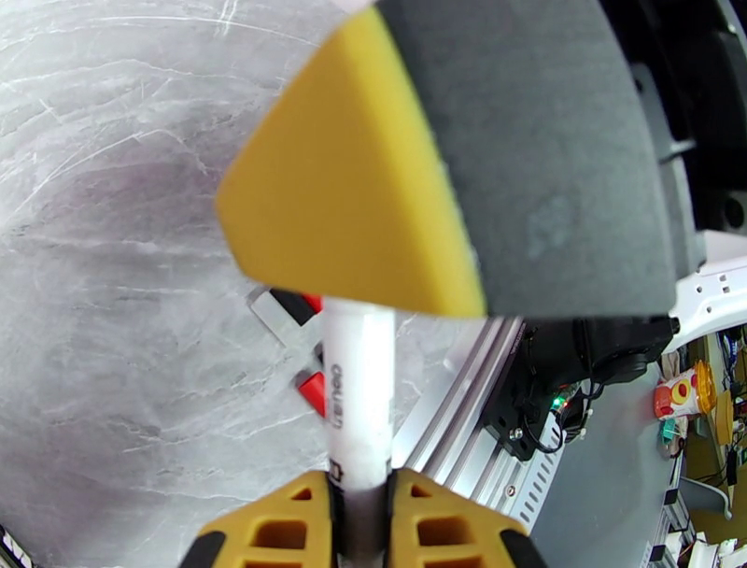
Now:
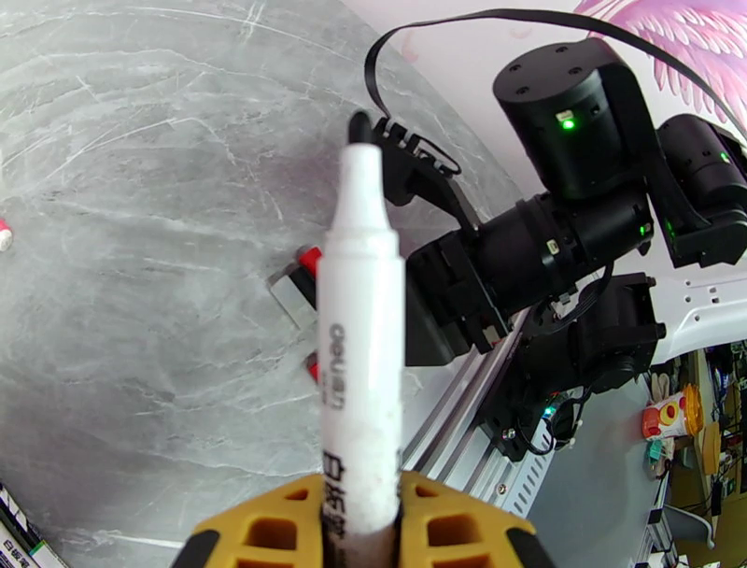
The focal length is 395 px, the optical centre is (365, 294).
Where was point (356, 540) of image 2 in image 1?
moved
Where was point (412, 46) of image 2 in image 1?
hidden
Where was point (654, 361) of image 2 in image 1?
[666, 350]
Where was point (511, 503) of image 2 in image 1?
[521, 503]
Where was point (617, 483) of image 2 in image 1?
[631, 468]
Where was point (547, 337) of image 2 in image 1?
[551, 328]
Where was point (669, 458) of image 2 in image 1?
[682, 436]
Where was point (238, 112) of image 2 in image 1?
[208, 118]
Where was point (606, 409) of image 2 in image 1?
[617, 392]
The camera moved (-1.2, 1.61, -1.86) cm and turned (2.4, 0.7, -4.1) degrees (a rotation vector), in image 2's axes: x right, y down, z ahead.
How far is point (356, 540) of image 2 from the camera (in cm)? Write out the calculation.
Match in image 1: it moved, so can't triangulate
Estimated depth ~ 6.1 cm
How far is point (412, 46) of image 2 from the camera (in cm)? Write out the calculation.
Match in image 1: hidden, so can't triangulate
Estimated depth ~ 52.7 cm
